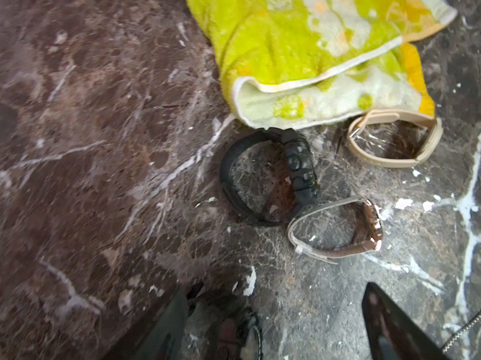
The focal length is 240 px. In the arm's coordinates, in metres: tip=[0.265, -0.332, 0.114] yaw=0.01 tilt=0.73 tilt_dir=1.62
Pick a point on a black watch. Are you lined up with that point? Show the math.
Black watch: pixel (298, 152)
Where the gripper would land if lowered straight down: (277, 260)
Gap right in the picture ~ 0.017 m
Gap up in the picture ~ 0.072 m
Picture right, in the arm's axes = (cos(yaw), sin(yaw)) = (cos(0.01), sin(0.01)) = (1.000, 0.010)
Picture up, in the arm's axes = (-sin(yaw), cos(yaw)) = (-0.010, 1.000)
Move = gap right * picture right + gap up * picture up = 0.017 * (1.000, 0.010) + 0.072 * (-0.010, 1.000) = (0.016, 0.072) m
Goal = tip + move = (0.265, -0.332) + (0.016, 0.072) = (0.281, -0.260) m
Distance to move = sqrt(0.016**2 + 0.072**2) = 0.074 m
Lined up (within 0.02 m)? 0.074 >= 0.02, so no
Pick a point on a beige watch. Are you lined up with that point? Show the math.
Beige watch: pixel (378, 116)
Where the gripper would land if lowered straight down: (277, 260)
Gap right in the picture ~ 0.088 m
Gap up in the picture ~ 0.111 m
Picture right, in the arm's axes = (cos(yaw), sin(yaw)) = (cos(0.01), sin(0.01)) = (1.000, 0.010)
Picture up, in the arm's axes = (-sin(yaw), cos(yaw)) = (-0.010, 1.000)
Move = gap right * picture right + gap up * picture up = 0.088 * (1.000, 0.010) + 0.111 * (-0.010, 1.000) = (0.087, 0.112) m
Goal = tip + move = (0.265, -0.332) + (0.087, 0.112) = (0.352, -0.220) m
Distance to move = sqrt(0.087**2 + 0.112**2) = 0.142 m
Lined up (within 0.02 m)? 0.142 >= 0.02, so no
